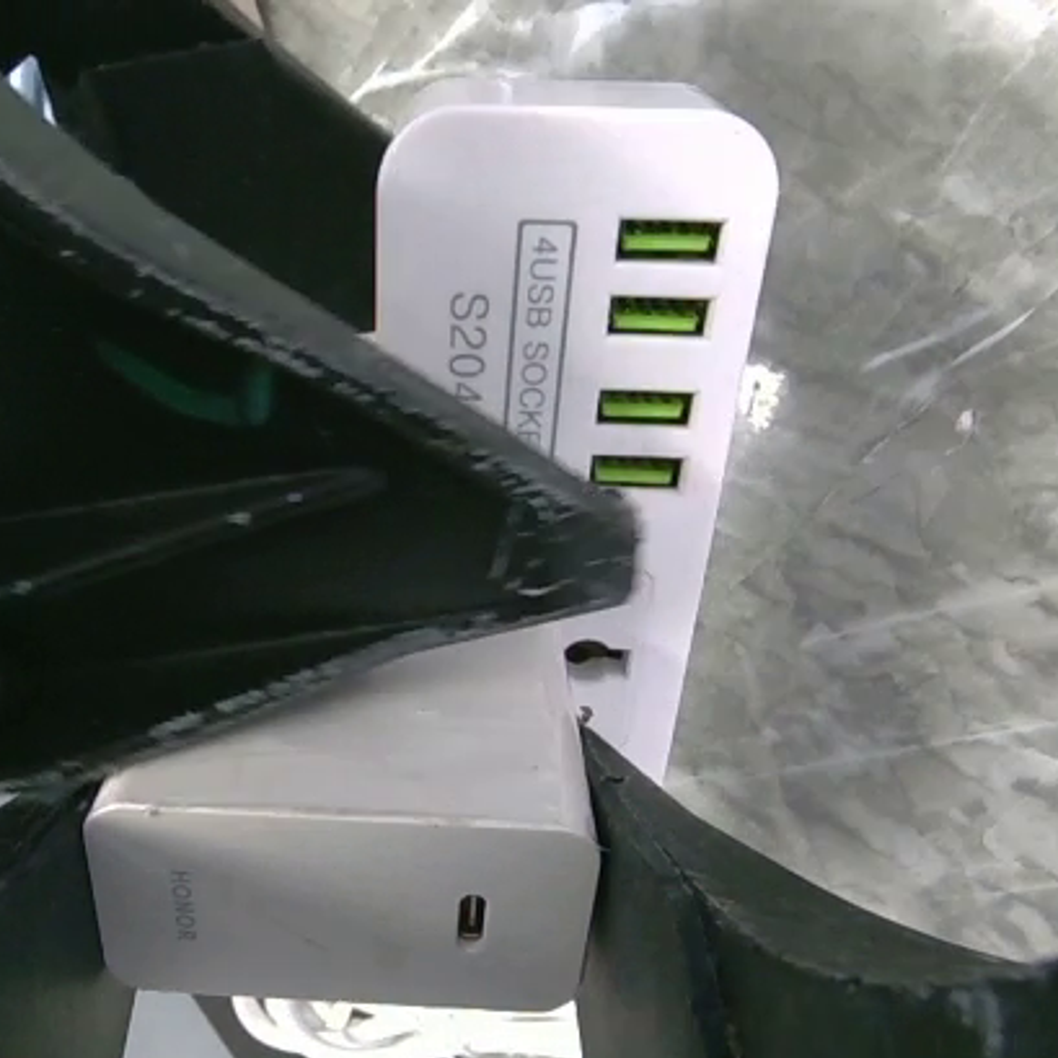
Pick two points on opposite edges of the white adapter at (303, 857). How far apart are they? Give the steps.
Actual size ≈ 5.5 cm
Edges: (96, 892), (589, 810)
Size in the image = √((589 − 96)² + (892 − 810)²) = 500 px
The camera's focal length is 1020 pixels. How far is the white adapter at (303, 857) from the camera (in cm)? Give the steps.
Distance = focal length × actual size ÷ size in the image = 1020 × 5.5 ÷ 500 = 11.2 cm
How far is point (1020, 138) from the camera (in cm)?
18.5
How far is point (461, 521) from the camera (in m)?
0.109
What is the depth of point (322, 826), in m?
0.107
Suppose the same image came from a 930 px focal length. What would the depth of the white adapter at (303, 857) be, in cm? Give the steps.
Distance = focal length × actual size ÷ size in the image = 930 × 5.5 ÷ 500 = 10.2 cm
